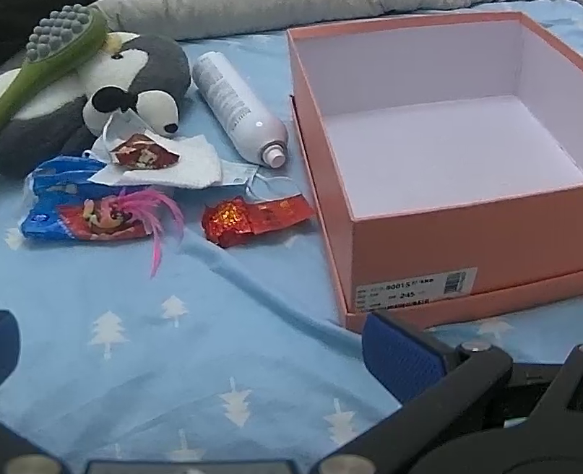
The range from the camera to the point at (22, 18) is 0.719 m.
Depth-wise, of the point at (459, 217) and the point at (164, 365), the nearer is the point at (459, 217).
In this photo, of the point at (462, 241) and the point at (495, 159), the more distant one is the point at (495, 159).
From the camera, the point at (130, 157) is more distant than the point at (82, 343) by 0.085 m.
